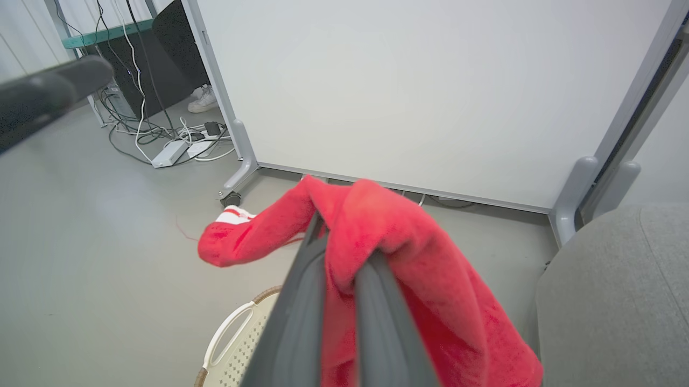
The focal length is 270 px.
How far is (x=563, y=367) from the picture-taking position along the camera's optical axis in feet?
1.024

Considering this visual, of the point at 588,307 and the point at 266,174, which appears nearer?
the point at 588,307

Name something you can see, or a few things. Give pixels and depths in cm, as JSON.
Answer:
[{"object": "floor", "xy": [102, 214], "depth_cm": 93.1}]

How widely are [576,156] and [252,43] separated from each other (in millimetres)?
819

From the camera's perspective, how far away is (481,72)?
532 millimetres

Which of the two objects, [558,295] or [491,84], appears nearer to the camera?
[558,295]

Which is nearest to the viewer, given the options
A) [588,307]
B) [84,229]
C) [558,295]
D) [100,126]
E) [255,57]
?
[588,307]

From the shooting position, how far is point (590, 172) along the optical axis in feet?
1.849

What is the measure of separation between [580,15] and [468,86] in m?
0.207

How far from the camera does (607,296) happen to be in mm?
278

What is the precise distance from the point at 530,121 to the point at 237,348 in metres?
0.719

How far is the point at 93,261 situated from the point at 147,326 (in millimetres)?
355

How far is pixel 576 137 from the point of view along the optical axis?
0.538 metres

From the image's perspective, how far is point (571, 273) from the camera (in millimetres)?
357

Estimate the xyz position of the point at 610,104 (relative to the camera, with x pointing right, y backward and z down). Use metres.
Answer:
(0.515, -0.479, -0.169)

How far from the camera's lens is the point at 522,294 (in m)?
0.580

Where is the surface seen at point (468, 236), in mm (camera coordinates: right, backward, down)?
(347, -720, 122)

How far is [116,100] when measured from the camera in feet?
4.698
